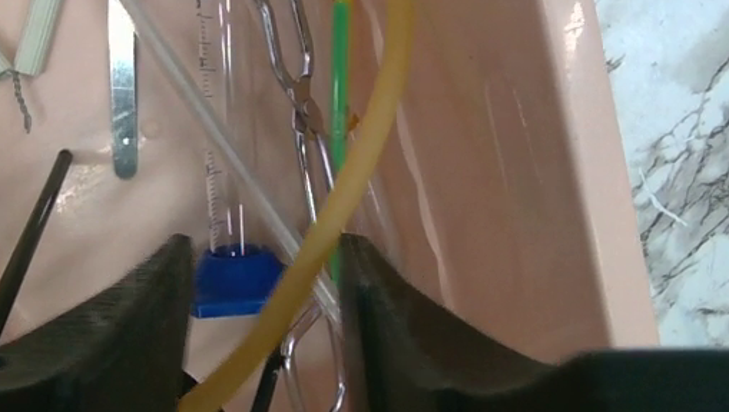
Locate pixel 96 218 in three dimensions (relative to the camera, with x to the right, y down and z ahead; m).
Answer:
(-0.111, 0.005, 0.246)

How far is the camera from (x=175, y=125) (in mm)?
243

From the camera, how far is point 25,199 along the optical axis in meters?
0.237

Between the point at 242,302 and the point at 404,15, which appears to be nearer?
the point at 404,15

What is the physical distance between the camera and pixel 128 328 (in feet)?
0.284

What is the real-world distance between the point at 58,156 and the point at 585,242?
7.79 inches

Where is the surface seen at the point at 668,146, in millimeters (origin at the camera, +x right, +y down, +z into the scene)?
(137, -28, 297)

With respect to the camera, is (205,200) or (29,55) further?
(205,200)

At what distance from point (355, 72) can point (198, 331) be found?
0.131 metres

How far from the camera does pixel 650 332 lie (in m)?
0.139

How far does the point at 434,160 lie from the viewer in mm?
211

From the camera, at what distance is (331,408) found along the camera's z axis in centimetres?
25.5

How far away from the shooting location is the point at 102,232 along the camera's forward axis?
0.814 ft

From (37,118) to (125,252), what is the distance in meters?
0.065

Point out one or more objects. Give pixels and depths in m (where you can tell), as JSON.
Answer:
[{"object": "amber rubber tube", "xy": [384, 63]}, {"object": "clear marked cylinder", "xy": [238, 281]}, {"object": "tweezers", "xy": [122, 35], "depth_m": 0.229}]

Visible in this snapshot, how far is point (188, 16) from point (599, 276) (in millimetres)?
176

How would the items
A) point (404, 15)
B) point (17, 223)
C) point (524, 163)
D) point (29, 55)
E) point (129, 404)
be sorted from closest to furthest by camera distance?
1. point (129, 404)
2. point (524, 163)
3. point (404, 15)
4. point (29, 55)
5. point (17, 223)

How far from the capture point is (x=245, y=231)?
0.252m
